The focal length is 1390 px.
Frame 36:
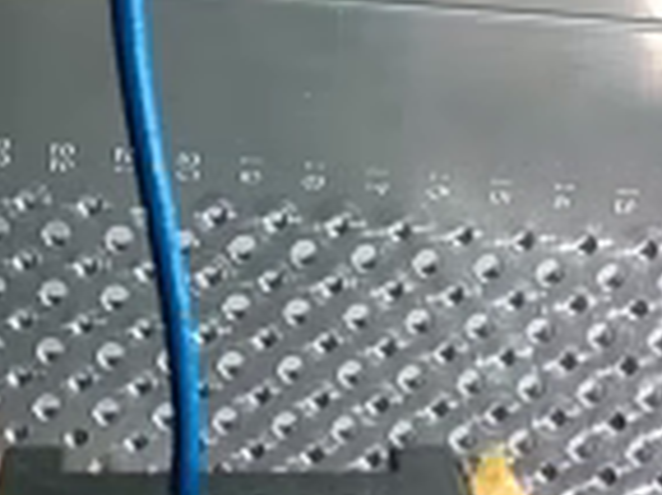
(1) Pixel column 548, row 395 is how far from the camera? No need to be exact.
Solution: About 19 inches
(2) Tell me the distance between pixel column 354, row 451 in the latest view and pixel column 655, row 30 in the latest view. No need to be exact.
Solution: About 7 inches
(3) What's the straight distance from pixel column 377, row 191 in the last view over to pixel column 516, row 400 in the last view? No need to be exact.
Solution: About 3 inches
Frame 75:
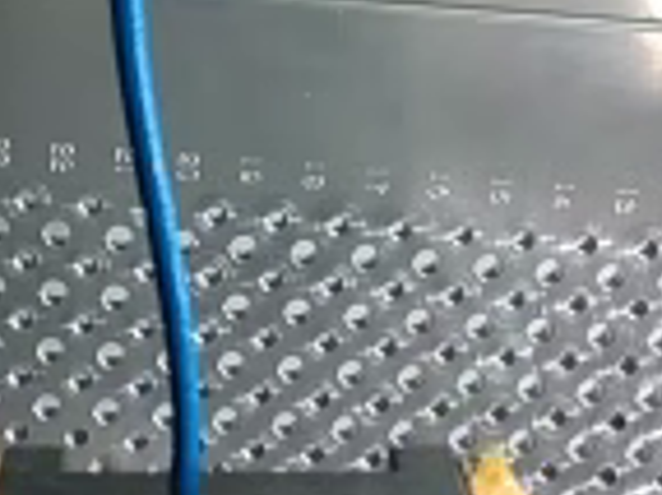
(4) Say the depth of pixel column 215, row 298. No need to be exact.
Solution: About 18 inches
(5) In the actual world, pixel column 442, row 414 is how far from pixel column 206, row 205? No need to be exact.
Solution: About 4 inches
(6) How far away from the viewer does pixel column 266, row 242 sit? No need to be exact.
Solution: About 18 inches
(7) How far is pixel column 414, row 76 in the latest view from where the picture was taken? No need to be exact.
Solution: About 17 inches
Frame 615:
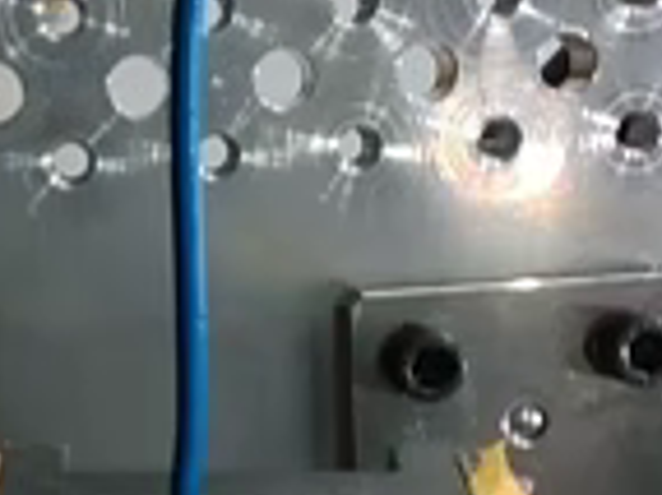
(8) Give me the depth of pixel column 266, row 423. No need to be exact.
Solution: About 8 inches
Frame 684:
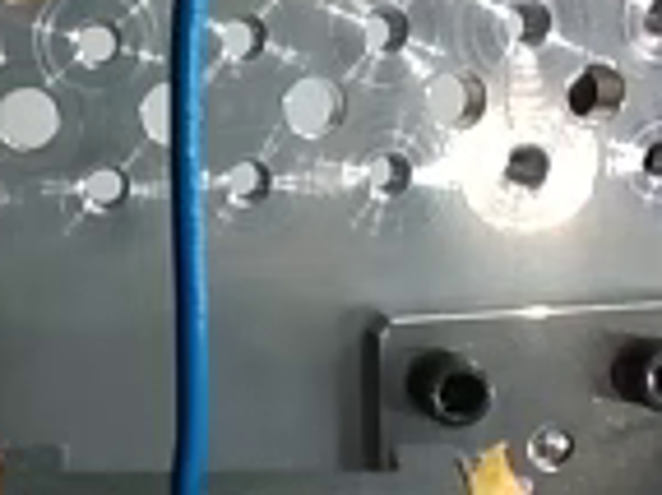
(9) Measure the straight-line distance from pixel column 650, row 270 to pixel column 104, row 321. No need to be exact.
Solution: About 3 inches
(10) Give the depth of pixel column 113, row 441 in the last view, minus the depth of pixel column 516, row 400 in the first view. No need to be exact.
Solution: -11 inches
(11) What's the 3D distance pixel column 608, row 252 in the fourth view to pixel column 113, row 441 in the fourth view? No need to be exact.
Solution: About 3 inches
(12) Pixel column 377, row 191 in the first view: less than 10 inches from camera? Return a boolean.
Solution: False
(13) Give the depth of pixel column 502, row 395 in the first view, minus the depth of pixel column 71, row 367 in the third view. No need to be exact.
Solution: 11 inches
